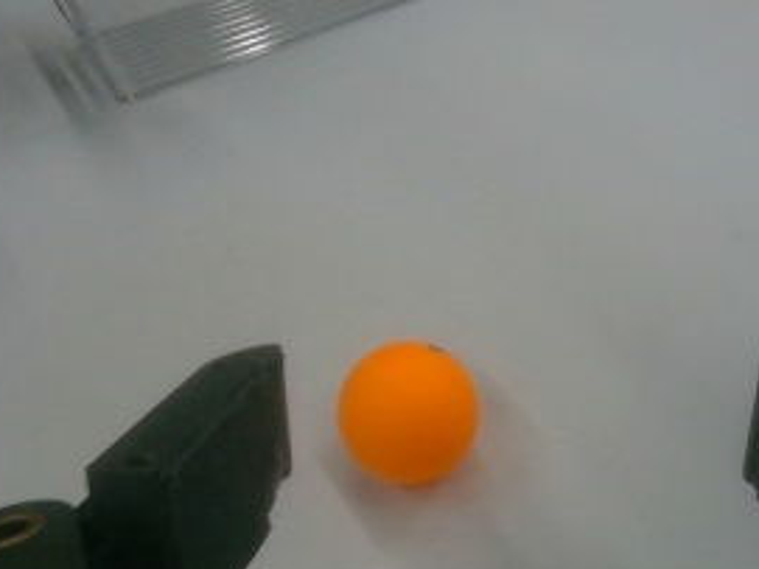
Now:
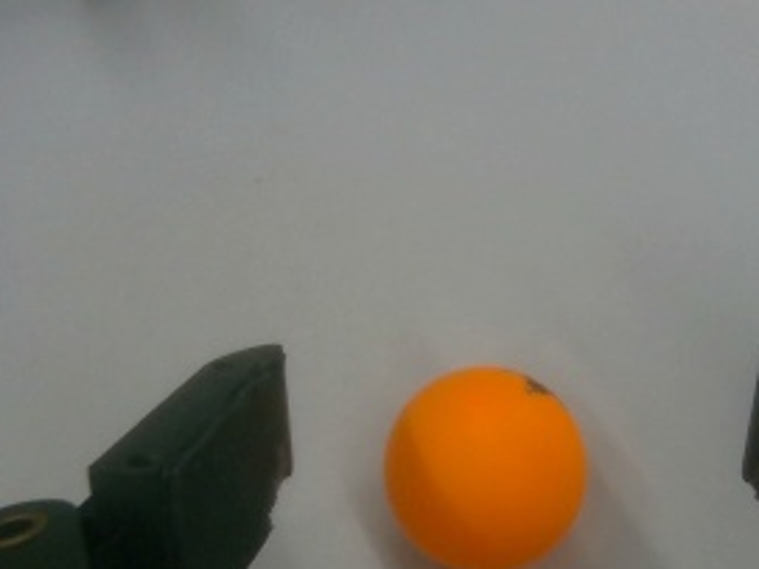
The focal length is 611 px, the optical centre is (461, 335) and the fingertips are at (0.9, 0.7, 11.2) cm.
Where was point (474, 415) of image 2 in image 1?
[403, 374]
